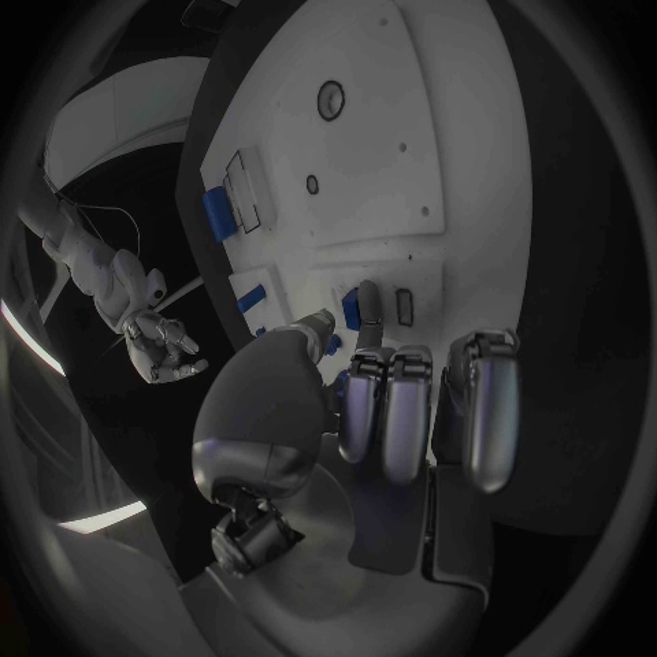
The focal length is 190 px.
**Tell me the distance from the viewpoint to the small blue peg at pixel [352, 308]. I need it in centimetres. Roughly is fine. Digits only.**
14

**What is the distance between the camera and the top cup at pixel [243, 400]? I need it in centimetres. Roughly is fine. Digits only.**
Top cup not visible.

